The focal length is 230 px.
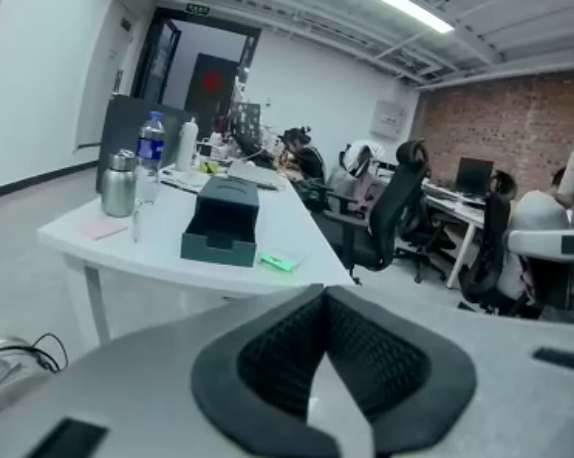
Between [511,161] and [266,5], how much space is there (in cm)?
396.7

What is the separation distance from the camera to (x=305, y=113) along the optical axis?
11.629 feet

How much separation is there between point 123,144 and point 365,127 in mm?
4066

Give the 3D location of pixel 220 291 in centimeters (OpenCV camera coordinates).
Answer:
(-11.1, 10.6, 39.8)

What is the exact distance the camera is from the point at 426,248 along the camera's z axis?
200.9cm

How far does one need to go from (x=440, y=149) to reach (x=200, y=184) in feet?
12.11

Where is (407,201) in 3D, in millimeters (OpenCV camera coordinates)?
(625, -123, 1104)

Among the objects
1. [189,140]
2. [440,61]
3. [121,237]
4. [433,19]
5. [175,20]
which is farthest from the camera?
[175,20]

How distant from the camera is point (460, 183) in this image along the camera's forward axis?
2.31 metres

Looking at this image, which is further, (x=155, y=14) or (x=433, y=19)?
(x=155, y=14)

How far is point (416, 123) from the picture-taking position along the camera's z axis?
142.56 inches

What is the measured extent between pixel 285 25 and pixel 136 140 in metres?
3.46

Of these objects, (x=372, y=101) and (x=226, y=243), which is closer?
(x=226, y=243)

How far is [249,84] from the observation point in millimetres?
3270

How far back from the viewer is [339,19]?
2169mm

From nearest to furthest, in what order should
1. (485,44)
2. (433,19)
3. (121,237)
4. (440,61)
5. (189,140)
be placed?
(121,237), (189,140), (433,19), (485,44), (440,61)

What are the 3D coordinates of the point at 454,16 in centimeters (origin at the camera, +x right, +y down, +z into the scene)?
(184.1, -233.5, 147.9)

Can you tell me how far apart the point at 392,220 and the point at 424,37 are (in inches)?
118.81

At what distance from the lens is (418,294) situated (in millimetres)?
1856

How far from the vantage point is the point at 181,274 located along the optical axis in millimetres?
384

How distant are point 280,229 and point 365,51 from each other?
12.567ft

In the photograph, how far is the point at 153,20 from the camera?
2559 mm

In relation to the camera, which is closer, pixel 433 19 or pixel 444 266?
pixel 433 19
